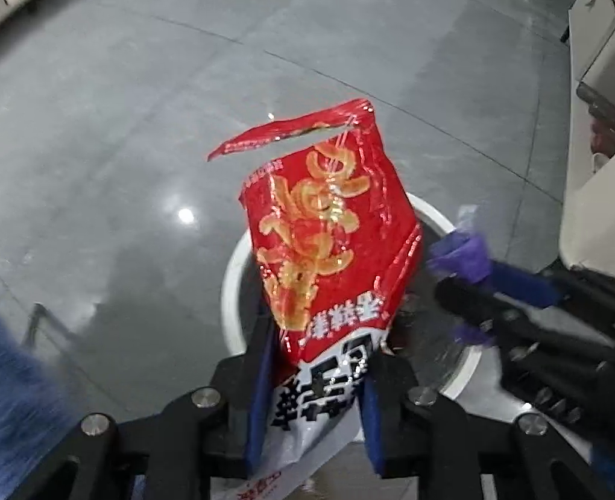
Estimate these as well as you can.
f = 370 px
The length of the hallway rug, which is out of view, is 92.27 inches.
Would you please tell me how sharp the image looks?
Slightly blurry and soft

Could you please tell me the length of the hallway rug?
The hallway rug is 92.27 inches long.

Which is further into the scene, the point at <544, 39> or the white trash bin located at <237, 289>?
The point at <544, 39>

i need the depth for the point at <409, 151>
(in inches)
29.1 in

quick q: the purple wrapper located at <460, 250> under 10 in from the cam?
Yes

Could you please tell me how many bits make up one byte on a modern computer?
Eight bits

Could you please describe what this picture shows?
A black robotic gripper holds a torn red and white snack packet above a round, white-rimmed bin on a grey tiled floor, while another gripper at the right holds something purple.

